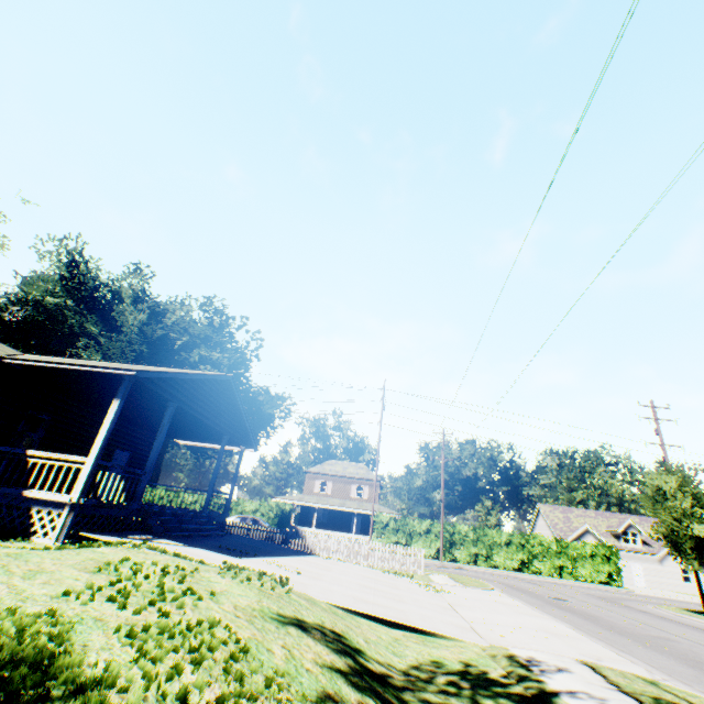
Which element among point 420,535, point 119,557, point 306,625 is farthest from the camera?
point 420,535

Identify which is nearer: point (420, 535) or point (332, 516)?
point (420, 535)

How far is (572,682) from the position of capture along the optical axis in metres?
5.64

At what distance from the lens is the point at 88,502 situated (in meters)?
9.20

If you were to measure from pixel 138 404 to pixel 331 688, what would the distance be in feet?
42.4

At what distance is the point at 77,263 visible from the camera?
5556 centimetres

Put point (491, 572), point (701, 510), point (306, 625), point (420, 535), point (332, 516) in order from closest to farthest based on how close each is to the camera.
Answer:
point (306, 625), point (701, 510), point (491, 572), point (420, 535), point (332, 516)

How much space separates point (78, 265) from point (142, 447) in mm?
52689

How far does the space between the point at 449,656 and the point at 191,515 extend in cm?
1147

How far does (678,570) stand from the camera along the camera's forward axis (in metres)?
39.2

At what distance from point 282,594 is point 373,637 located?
6.38ft

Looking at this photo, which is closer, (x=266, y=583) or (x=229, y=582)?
(x=229, y=582)

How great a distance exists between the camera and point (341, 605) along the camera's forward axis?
7.81 metres

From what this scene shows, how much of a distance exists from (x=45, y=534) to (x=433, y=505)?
7770 cm

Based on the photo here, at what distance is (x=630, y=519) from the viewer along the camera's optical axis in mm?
41406

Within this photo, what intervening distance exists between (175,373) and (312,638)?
9.29 m

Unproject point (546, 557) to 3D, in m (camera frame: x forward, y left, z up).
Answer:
(32.44, -17.89, -18.90)

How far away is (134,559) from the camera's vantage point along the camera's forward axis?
254 inches

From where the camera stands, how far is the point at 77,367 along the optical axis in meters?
10.1

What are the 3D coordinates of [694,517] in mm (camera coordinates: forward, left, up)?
(18031, -17552, -8480)

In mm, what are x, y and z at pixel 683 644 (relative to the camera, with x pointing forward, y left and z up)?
(10461, -9856, -8679)

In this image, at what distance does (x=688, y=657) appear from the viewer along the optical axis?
8.84 metres

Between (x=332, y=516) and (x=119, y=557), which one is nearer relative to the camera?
(x=119, y=557)
